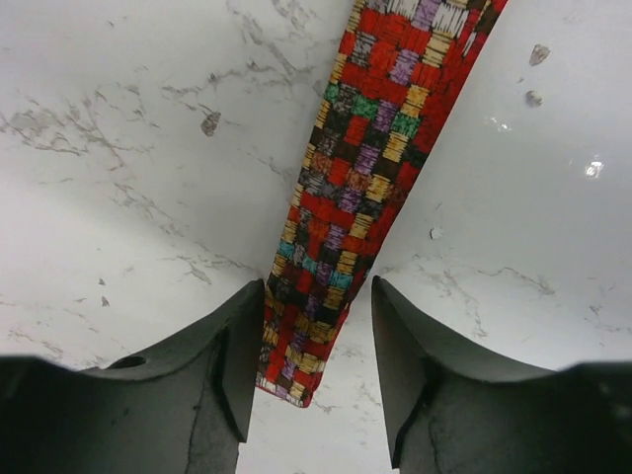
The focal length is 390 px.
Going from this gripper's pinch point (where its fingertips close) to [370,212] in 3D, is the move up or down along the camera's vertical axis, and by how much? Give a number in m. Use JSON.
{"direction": "up", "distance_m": 0.027}

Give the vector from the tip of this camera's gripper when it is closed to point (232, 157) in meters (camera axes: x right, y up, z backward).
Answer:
(-0.033, 0.050, -0.001)

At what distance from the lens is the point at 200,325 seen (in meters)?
0.097

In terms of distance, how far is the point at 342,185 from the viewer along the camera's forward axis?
0.124 metres

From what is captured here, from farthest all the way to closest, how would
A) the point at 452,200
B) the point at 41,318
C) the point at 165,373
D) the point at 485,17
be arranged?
the point at 41,318 > the point at 452,200 > the point at 485,17 > the point at 165,373

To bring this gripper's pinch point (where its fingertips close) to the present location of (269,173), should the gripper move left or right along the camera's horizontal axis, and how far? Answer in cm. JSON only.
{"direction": "left", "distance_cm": 1.9}

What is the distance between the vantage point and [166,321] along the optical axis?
8.03 inches

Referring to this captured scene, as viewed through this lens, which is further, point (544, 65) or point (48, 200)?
point (48, 200)

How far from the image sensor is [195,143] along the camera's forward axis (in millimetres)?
151

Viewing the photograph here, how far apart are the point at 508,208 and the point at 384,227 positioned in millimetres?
45

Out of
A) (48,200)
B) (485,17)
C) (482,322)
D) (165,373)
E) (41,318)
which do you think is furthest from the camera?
(41,318)

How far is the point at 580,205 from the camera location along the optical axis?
12.8 cm

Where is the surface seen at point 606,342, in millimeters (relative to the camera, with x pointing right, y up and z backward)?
(112, -41, -150)

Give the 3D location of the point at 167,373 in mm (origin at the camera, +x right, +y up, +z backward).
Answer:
(-25, -22, -62)

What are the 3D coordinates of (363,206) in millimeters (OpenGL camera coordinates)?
(14, 10, -125)

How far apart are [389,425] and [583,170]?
10.0 cm

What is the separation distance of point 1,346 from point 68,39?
0.218 meters

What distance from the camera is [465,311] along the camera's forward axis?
15.8 centimetres

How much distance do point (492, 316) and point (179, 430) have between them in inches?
5.21

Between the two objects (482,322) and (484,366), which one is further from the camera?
(482,322)

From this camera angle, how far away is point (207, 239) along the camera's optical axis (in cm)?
17.2

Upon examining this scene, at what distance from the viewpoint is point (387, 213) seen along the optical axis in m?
0.125

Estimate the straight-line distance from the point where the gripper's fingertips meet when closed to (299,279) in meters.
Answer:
0.013

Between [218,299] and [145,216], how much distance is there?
5.1cm

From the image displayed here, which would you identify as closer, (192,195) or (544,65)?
(544,65)

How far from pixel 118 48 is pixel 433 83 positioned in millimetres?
113

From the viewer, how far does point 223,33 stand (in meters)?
0.129
